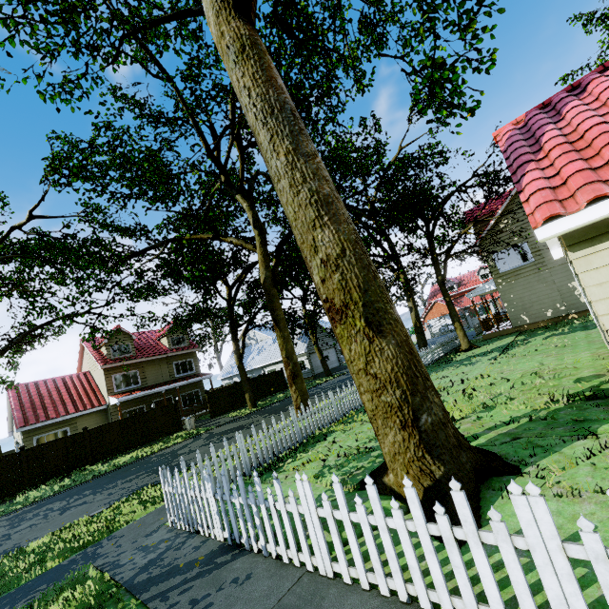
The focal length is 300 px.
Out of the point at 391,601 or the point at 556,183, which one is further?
the point at 556,183

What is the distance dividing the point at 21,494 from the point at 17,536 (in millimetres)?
9230

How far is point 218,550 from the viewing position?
15.4 feet

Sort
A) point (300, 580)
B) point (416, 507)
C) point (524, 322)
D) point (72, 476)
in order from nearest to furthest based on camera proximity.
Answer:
point (416, 507), point (300, 580), point (72, 476), point (524, 322)

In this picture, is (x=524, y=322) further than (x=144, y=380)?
No

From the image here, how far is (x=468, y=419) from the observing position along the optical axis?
6.75 meters

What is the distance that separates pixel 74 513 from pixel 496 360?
16365 mm

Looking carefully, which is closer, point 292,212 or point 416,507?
point 416,507

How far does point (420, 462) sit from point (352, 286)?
8.51 ft

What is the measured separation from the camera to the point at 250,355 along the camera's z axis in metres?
42.7

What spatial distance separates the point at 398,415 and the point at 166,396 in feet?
89.4

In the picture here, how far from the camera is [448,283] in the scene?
5881 cm

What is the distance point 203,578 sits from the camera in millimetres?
4121

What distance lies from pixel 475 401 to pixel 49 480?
2158cm

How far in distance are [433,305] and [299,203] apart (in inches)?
2179

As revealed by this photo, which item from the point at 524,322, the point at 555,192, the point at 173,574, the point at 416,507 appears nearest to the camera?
the point at 416,507

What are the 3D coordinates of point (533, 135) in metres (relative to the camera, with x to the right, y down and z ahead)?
(5.22, -3.85, 6.95)

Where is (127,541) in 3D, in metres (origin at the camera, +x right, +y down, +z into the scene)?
(-3.59, 4.81, 6.17)

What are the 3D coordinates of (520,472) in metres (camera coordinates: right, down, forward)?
(2.94, 2.28, 4.13)

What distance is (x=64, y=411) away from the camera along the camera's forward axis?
72.9ft

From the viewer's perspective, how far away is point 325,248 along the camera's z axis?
4793 millimetres

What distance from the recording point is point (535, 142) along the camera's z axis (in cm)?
669

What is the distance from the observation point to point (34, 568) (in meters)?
5.94
